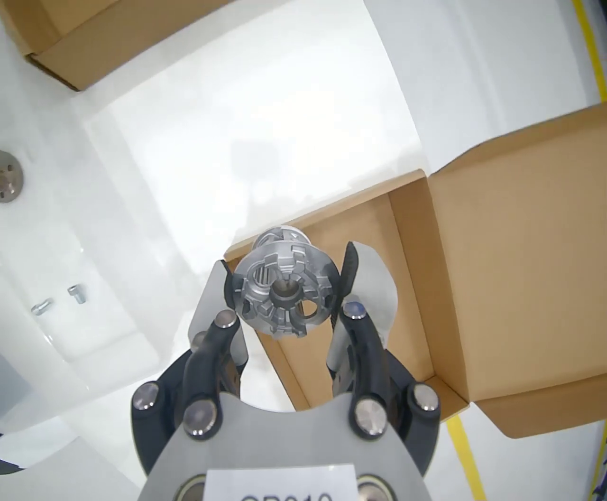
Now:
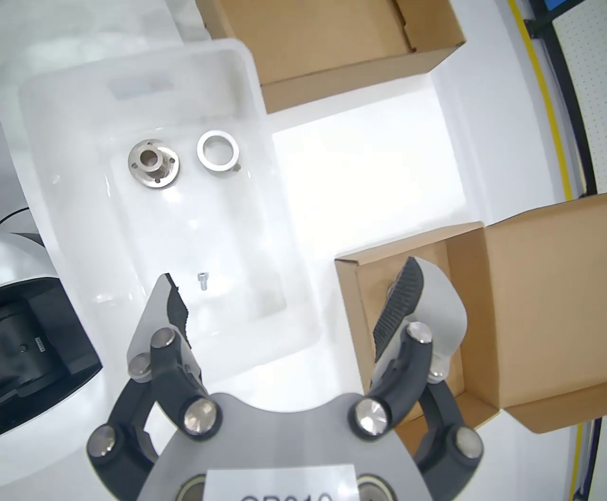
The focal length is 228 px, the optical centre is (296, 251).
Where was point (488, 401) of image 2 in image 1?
[457, 390]
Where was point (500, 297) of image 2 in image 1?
[457, 271]
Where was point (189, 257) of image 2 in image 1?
[58, 272]
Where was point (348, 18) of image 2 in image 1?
out of view
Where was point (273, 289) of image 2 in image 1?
[161, 292]
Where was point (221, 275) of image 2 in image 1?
[96, 286]
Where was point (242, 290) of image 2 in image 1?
[124, 298]
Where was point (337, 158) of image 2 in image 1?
[209, 114]
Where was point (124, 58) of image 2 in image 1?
out of view
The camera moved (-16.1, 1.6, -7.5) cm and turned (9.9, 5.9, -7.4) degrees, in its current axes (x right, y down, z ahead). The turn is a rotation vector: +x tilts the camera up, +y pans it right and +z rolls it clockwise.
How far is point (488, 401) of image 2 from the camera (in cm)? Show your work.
Same point in image 1: (457, 390)
Lens distortion: too large to triangulate
Depth by eye ~ 35.7 cm
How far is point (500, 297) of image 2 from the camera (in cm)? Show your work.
Same point in image 1: (457, 271)
Lens distortion: too large to triangulate
Depth by eye ~ 31.5 cm
